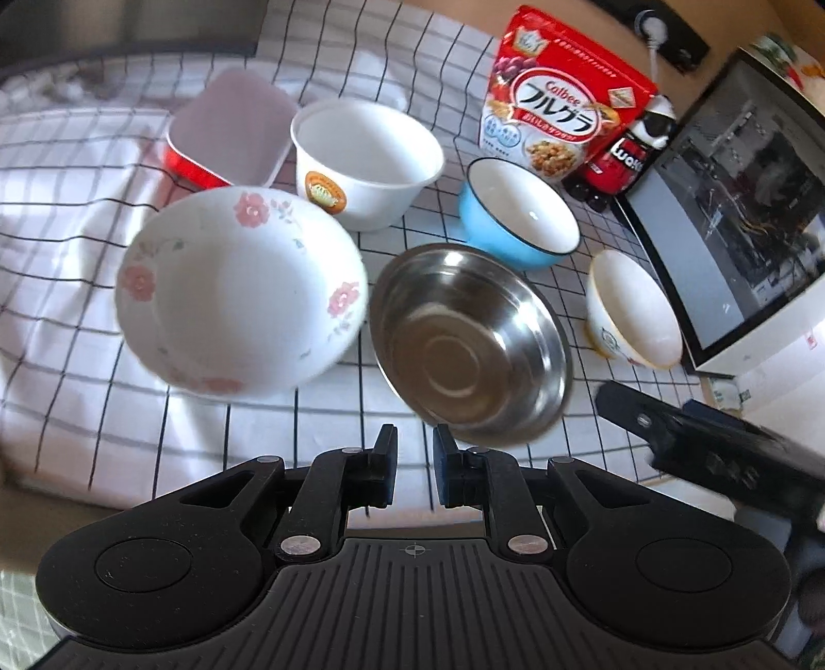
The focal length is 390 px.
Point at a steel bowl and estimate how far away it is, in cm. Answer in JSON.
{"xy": [469, 342], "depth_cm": 33.3}
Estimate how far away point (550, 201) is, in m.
0.411
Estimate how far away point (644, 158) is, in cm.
49.4
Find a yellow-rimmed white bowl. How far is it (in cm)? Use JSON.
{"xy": [634, 308], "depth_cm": 42.1}
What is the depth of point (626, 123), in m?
0.440
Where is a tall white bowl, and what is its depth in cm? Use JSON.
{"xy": [366, 162], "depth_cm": 38.7}
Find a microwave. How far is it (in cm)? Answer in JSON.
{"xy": [731, 221], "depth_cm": 40.6}
